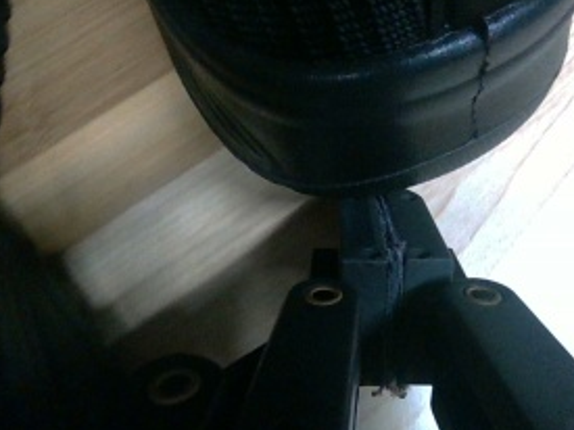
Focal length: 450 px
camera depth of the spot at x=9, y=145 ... 0.12 m
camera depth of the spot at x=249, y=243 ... 0.12 m
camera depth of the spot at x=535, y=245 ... 0.11 m
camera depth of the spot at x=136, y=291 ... 0.12 m
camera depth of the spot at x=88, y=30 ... 0.13 m
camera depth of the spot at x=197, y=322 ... 0.11 m
